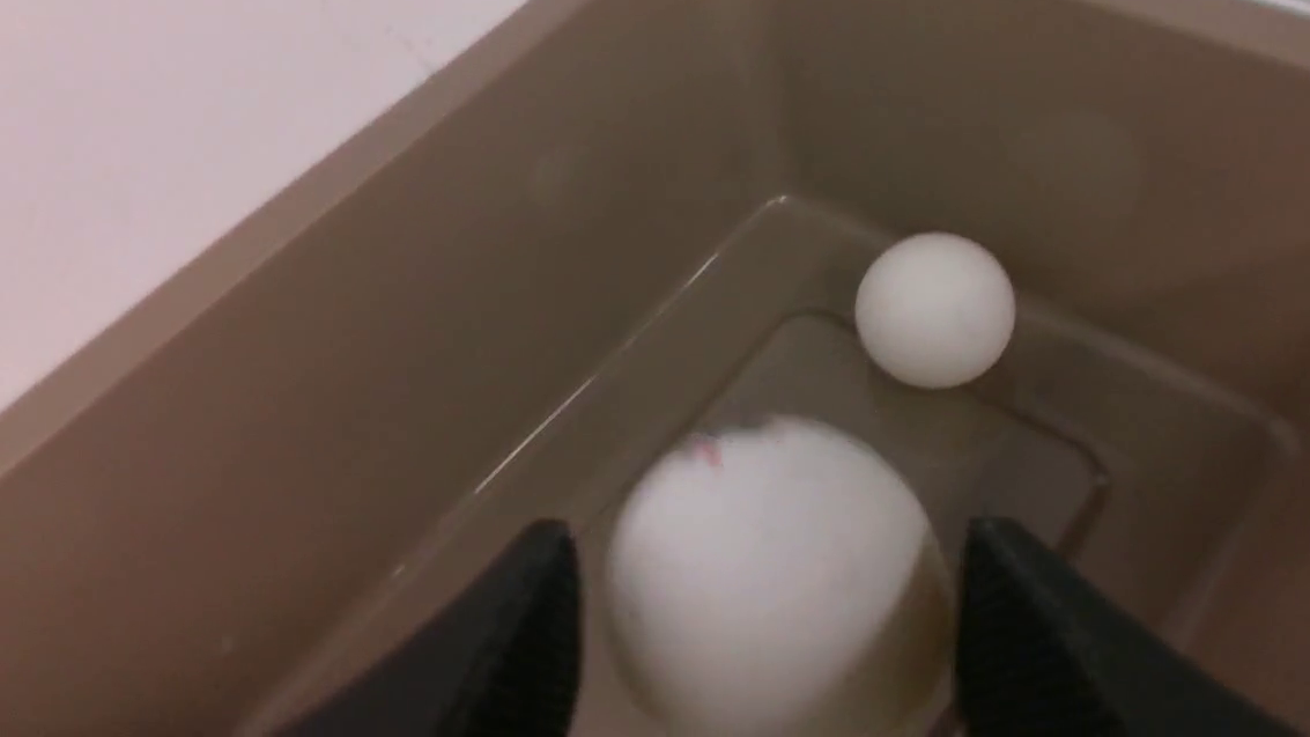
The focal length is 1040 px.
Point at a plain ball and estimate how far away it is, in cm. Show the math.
Pixel: (938, 304)
Edges: (880, 367), (991, 255)
Apparent size = √((991 − 880)² + (367 − 255)²) = 158 px
True size ≈ 4.4 cm
Distance = focal length × true size ÷ apparent size = 1040 × 4.4 ÷ 158 = 29.0 cm
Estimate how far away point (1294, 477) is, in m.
0.260
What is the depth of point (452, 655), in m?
0.086
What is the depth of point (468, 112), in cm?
25.9
